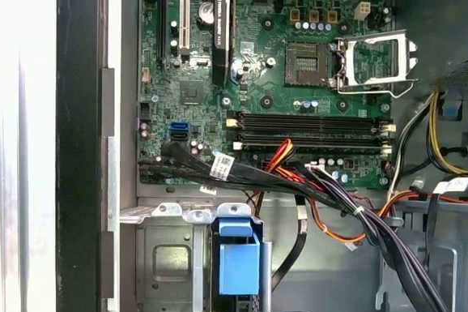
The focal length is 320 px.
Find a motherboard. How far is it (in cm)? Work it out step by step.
Position in the image: (240, 75)
Edges: (138, 93), (389, 93)
Size in pixels = 389 - 138 = 251 px
True size ≈ 24.1 cm
Distance from the camera = focal length * true size / size in pixels = 320 * 24.1 / 251 = 30.7 cm
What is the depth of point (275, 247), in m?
0.33
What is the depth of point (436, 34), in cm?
26.5
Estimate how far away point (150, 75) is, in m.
0.30
